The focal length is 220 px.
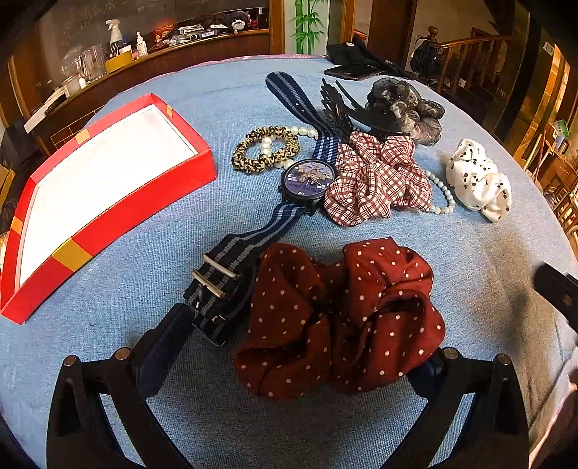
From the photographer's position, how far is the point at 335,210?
0.442 ft

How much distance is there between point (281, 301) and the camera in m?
0.08

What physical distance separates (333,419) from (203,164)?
181mm

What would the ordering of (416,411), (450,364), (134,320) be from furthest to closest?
(134,320), (416,411), (450,364)

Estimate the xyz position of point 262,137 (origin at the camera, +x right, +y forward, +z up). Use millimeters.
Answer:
(-23, 190, 96)

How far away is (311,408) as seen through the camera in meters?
0.09

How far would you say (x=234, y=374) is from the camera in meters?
0.09

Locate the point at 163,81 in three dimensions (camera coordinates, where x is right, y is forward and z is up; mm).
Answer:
(-311, 381, 400)

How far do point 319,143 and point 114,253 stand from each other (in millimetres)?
180

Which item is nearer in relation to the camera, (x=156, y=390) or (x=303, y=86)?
(x=156, y=390)

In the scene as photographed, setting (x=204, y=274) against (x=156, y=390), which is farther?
(x=204, y=274)

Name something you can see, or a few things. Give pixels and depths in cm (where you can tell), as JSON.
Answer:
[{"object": "red plaid scrunchie", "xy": [375, 180], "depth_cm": 12.0}, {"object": "empty red box", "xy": [90, 202]}, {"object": "leopard scrunchie", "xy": [263, 151]}, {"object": "striped-strap watch", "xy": [306, 180], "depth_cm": 14.9}, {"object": "dark red dotted scrunchie", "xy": [340, 316], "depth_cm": 8.4}]

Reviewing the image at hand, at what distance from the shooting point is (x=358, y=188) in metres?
0.12

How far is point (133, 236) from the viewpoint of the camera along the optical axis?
0.449 ft

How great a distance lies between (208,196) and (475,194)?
0.23 meters

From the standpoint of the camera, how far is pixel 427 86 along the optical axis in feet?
6.17

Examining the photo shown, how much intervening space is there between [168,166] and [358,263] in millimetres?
183

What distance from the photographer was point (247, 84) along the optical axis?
0.30m
